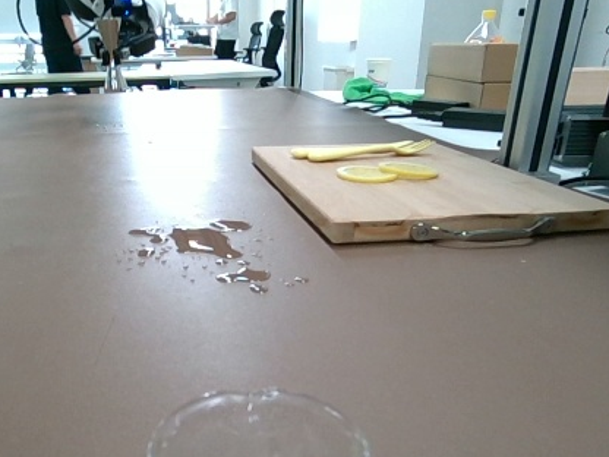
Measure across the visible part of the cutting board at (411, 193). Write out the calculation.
Real size ≈ 25.4 cm
Opposite edges: (285, 195), (577, 192)
Apparent size = √((577 - 285)² + (195 - 192)²) = 292 px
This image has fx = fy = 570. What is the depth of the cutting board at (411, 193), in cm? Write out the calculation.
Distance = focal length × real size / apparent size = 570 × 25.4 / 292 = 49.6 cm
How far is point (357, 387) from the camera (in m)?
0.25
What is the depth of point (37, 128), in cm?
102.4
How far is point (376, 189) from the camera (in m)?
0.50
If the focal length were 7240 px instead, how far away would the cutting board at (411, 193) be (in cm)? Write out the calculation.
Distance = focal length × real size / apparent size = 7240 × 25.4 / 292 = 629.8 cm
